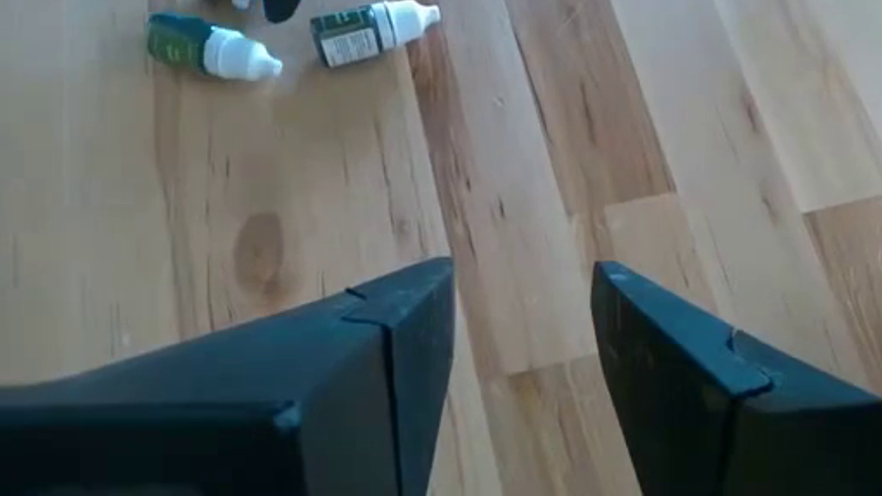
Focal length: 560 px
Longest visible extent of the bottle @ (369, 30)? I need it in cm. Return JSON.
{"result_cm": 5.0}

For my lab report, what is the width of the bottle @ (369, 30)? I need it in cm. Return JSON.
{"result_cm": 1.8}

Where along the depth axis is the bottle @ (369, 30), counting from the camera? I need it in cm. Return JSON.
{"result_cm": 21.2}

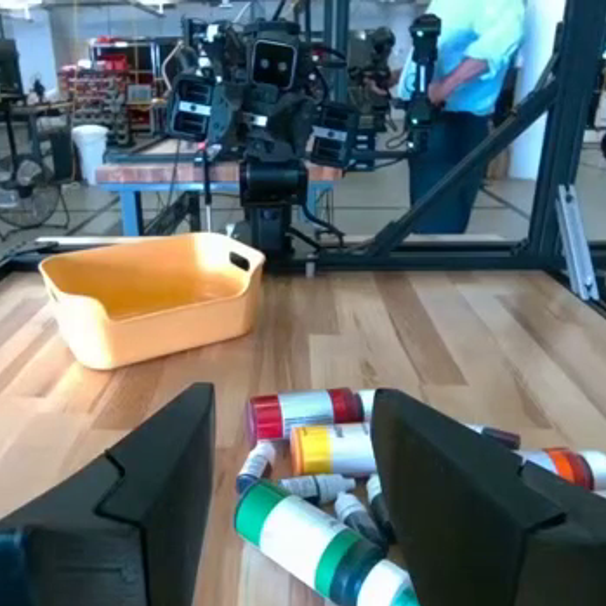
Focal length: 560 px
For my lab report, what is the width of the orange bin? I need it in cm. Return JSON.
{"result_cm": 19.4}

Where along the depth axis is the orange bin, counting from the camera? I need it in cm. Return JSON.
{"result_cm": 64.1}

